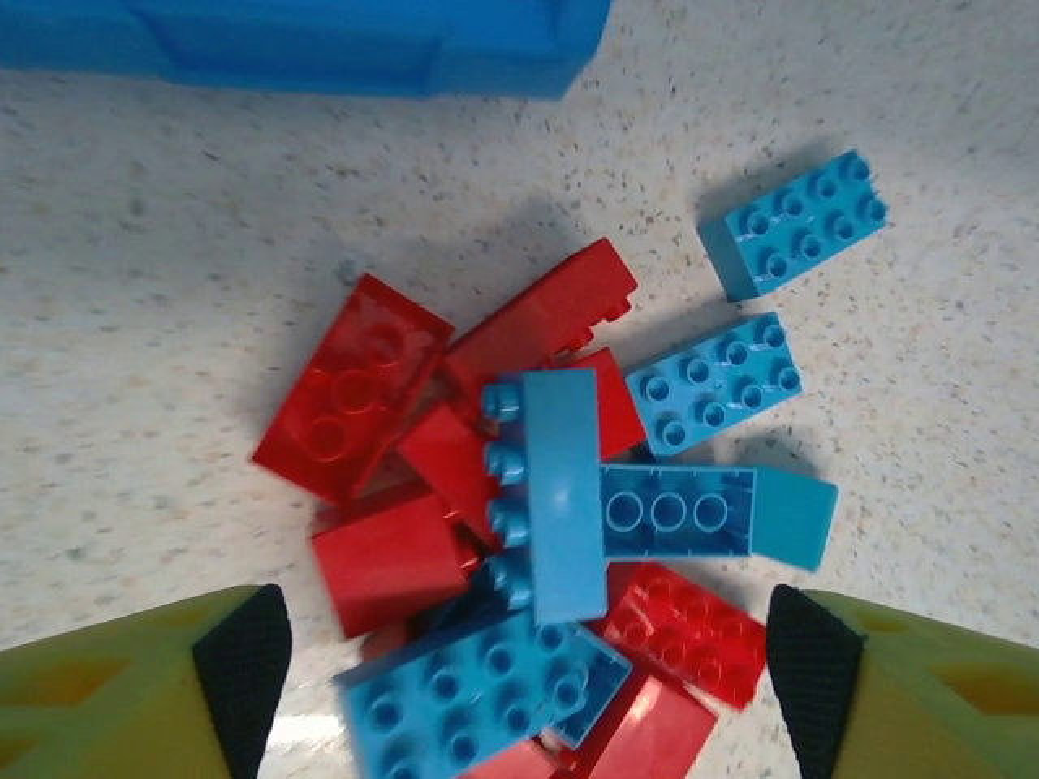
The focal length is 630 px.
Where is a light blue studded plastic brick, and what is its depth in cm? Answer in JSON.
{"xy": [773, 239], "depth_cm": 22.4}
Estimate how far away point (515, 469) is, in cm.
15.8
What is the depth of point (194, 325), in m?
0.19
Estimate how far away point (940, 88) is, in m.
0.27
